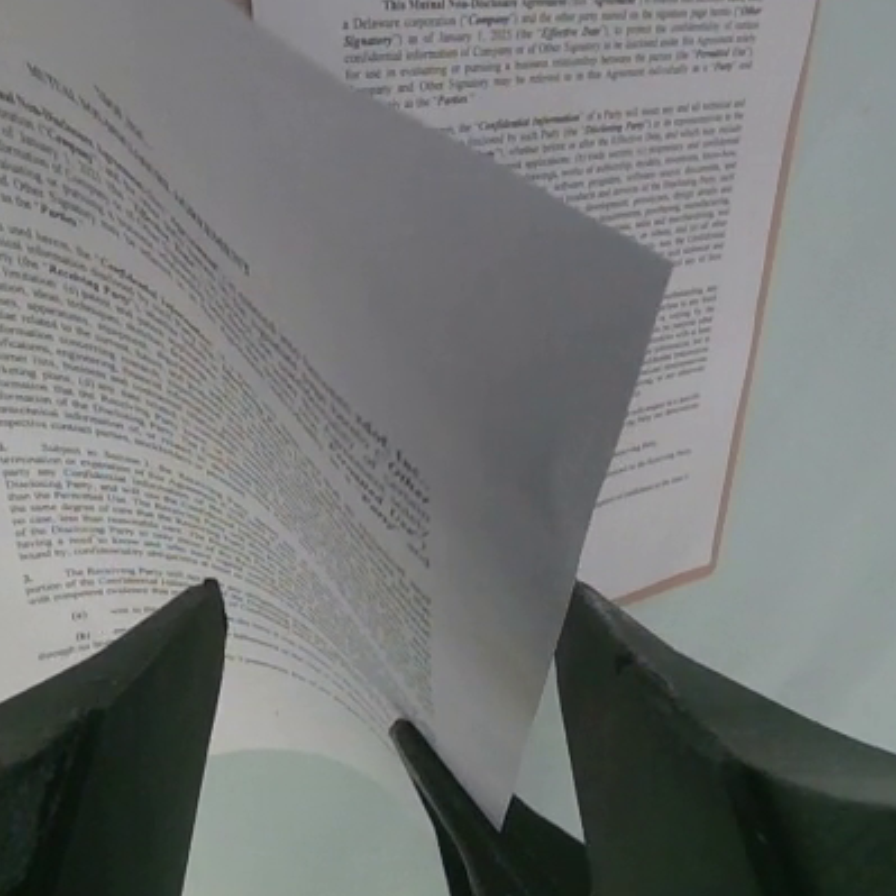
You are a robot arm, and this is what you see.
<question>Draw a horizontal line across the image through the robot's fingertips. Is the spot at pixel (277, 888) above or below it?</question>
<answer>below</answer>
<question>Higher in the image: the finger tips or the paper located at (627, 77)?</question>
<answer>the paper located at (627, 77)</answer>
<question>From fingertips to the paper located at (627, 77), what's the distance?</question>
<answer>221mm</answer>
